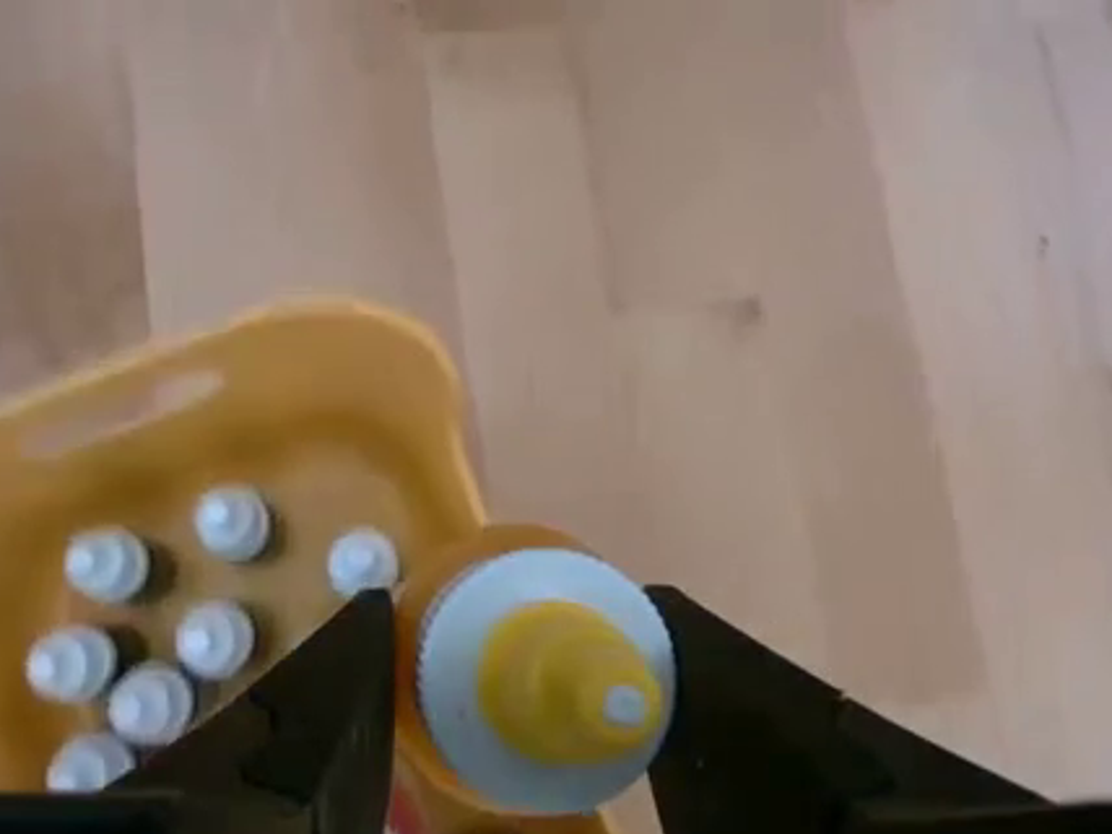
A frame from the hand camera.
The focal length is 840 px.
Query: Does the white collar measure narrower than 6.5 cm?
Result: Yes
Query: As the camera sees it, how much left or right, up or down, and forward or back does the white collar at (442, 741) need to travel to get to the yellow food coloring bottle at (541, 682)?
Result: Right: 0.9 cm, up: 0.8 cm, back: 0.6 cm
